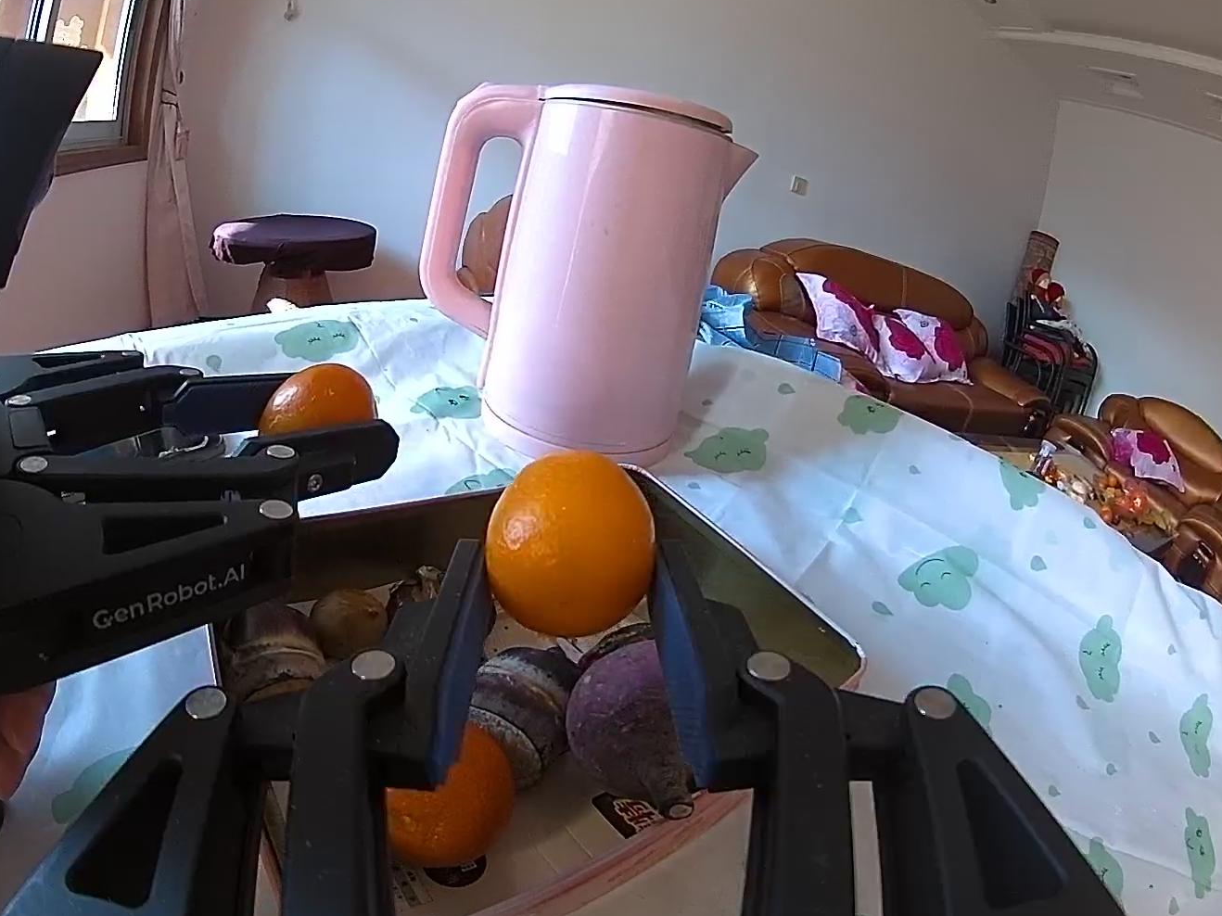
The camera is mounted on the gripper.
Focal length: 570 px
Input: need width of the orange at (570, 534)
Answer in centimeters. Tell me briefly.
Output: The width of the orange at (570, 534) is 3.3 cm.
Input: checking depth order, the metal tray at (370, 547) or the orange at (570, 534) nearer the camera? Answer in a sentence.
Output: Measured from the camera, the closer of the metal tray at (370, 547) and the orange at (570, 534) is the orange.
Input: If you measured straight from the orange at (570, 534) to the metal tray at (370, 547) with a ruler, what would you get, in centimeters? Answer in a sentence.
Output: The estimated distance from the metal tray at (370, 547) to the orange at (570, 534) is 13.3 cm.
